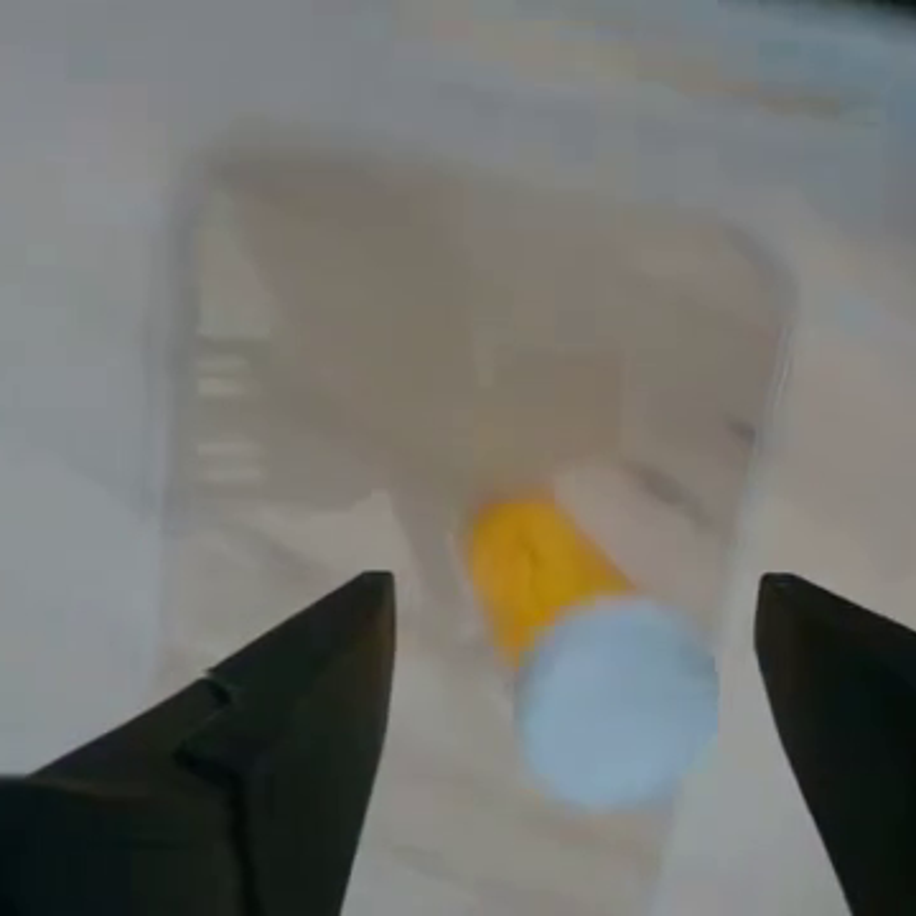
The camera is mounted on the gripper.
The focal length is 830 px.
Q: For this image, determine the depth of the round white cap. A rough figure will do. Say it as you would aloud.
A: Four inches
